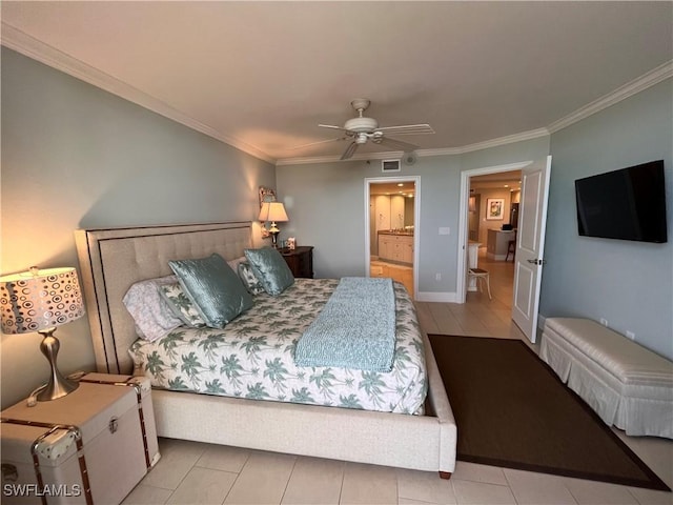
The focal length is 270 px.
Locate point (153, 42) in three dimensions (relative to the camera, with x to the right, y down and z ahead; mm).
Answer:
(-1015, -1160, 1511)

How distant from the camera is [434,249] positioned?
14.8ft

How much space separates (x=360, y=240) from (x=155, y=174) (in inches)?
122

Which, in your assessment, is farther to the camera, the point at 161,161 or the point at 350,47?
the point at 161,161

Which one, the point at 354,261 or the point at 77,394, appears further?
the point at 354,261

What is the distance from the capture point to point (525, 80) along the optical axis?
6.68 feet

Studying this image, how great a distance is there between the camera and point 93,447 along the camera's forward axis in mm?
1254

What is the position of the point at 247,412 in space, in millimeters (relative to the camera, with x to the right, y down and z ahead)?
(-529, 955, 1627)

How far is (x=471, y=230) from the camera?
32.8ft

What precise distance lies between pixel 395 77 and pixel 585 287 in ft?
8.81

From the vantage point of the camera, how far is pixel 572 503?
139 cm

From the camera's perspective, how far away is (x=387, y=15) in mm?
1338

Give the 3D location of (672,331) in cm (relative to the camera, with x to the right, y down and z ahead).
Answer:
(231, 54, 188)

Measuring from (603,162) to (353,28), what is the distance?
256 cm

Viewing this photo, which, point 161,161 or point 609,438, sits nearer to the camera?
point 609,438

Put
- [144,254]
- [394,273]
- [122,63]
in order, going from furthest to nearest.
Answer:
[394,273]
[144,254]
[122,63]

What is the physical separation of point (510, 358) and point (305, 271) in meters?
2.86

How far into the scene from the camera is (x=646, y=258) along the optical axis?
207 cm

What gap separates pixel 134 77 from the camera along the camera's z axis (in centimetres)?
188

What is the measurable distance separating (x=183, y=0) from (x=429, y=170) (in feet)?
12.6

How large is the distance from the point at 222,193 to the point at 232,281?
4.72 feet

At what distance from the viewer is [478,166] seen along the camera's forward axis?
4012 mm

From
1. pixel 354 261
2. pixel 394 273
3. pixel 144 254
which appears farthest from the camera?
pixel 394 273
